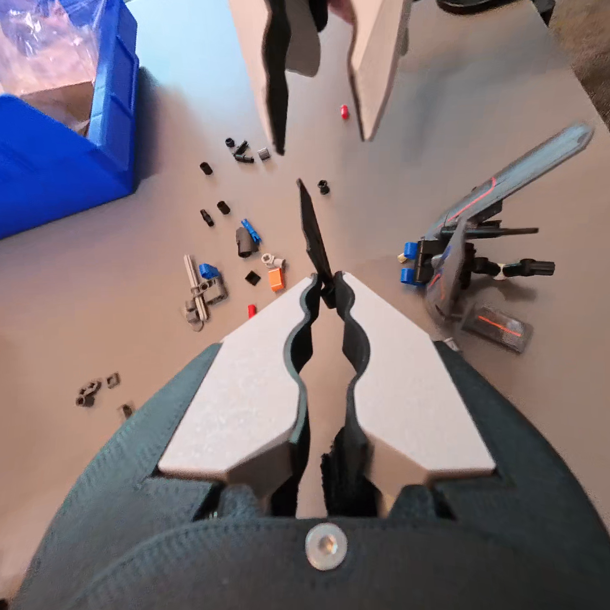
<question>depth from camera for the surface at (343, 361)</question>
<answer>20.1 centimetres.</answer>
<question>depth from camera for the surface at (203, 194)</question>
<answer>28.7 centimetres.</answer>
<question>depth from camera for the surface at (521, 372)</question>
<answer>16.9 centimetres.</answer>
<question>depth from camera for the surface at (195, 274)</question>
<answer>25.9 centimetres.</answer>
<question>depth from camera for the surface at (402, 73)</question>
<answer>27.2 centimetres.</answer>
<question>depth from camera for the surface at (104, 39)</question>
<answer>31.9 centimetres.</answer>
